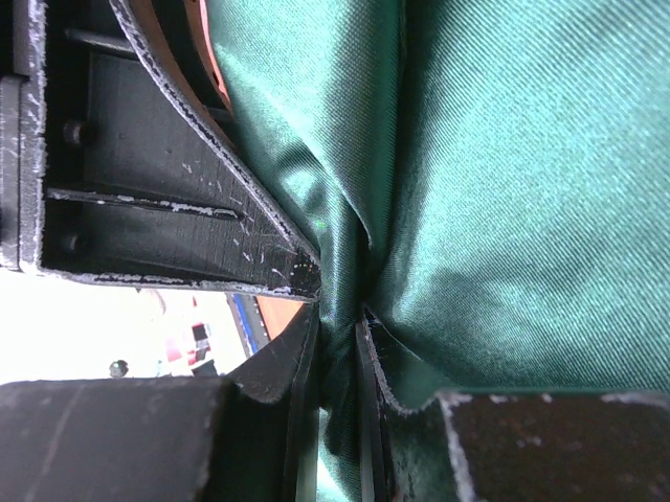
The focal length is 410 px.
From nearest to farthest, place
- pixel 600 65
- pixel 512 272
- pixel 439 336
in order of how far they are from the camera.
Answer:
pixel 600 65
pixel 512 272
pixel 439 336

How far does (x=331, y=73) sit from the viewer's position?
88 millimetres

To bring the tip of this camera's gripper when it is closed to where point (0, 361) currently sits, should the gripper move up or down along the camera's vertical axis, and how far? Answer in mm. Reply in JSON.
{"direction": "down", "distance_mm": 400}

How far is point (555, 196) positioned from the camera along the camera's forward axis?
0.245 feet

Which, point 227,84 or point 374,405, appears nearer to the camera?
point 374,405

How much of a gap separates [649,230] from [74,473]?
0.253 feet

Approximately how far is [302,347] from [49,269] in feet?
0.232

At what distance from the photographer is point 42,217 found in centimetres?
10.2

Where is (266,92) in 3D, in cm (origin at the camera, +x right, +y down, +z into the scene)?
(-1.9, -4.0, 10.0)

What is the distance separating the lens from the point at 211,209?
0.386ft

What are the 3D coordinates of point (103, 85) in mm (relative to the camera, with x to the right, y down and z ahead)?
(-62, -44, 105)

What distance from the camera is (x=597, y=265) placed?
7.1 cm

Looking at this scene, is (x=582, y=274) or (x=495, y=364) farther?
(x=495, y=364)

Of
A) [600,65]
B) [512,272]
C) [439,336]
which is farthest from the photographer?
[439,336]

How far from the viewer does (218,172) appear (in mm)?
113

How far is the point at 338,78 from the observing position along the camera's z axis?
88 millimetres

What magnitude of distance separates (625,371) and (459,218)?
0.143 ft

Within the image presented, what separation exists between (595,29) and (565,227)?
0.032 meters

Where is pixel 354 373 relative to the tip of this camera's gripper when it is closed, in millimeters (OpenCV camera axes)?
(5, 16, -28)

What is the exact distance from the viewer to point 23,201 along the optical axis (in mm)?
100

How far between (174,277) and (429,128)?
82 mm

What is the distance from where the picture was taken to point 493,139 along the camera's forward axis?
3.27 inches

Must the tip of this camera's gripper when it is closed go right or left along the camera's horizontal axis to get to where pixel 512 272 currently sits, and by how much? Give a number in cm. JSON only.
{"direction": "right", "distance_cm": 3.7}

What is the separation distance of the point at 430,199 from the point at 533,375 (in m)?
0.046

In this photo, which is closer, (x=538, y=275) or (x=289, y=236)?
(x=538, y=275)

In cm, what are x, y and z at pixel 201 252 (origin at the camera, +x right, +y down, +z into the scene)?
(-4.2, -0.2, 12.2)

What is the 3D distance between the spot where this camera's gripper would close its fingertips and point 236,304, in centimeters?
26.0
